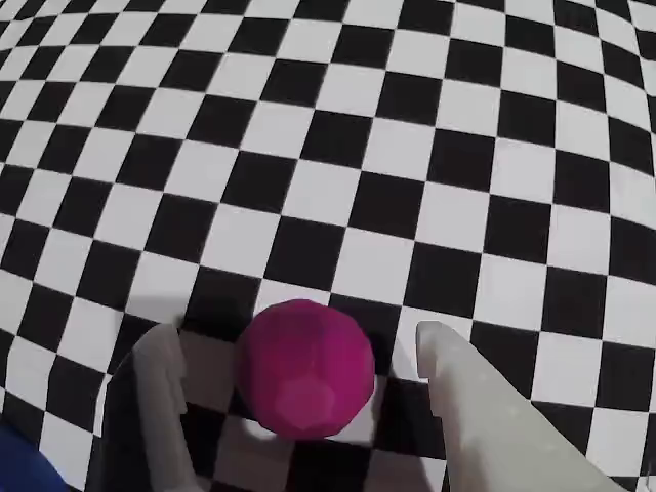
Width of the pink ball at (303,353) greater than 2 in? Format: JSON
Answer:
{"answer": false}
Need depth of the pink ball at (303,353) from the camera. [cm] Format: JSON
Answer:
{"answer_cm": 11.7}
